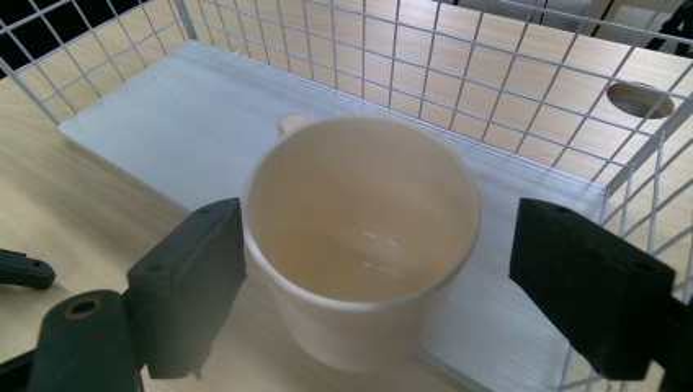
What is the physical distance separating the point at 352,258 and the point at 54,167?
0.860 feet

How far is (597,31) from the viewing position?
1291mm

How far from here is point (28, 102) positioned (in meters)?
0.339

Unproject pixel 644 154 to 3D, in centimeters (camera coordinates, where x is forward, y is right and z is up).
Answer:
(20.3, 17.2, 2.4)

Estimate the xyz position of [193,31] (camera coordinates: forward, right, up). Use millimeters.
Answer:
(369, -159, 171)

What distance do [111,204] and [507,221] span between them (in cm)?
27.5

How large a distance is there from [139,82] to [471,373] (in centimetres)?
35.2

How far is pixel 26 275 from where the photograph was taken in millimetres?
203

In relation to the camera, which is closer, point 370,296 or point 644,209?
point 370,296

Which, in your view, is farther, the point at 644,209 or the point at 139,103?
the point at 139,103

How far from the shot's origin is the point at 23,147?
30.0 cm

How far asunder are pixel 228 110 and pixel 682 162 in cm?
35.1

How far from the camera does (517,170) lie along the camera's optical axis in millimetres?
244

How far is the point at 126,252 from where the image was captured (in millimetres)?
235

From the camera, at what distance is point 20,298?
0.219 meters

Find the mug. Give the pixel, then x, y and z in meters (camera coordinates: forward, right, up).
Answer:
(360, 245), at (0.193, 0.008, -0.027)

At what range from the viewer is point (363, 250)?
19.3cm

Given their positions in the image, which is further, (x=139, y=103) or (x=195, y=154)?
(x=139, y=103)
